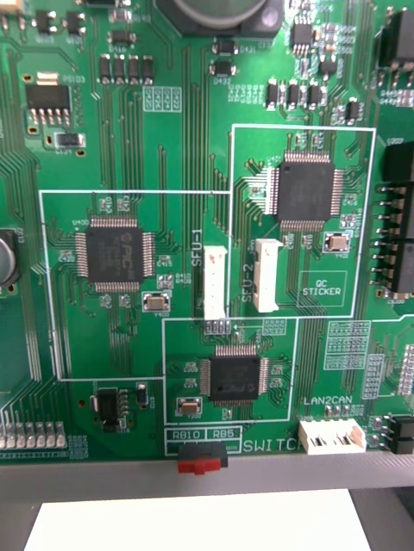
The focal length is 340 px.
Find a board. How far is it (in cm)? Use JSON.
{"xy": [167, 238], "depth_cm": 6.1}
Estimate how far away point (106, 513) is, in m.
0.247
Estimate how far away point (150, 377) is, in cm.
6.7
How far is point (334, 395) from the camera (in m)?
0.071
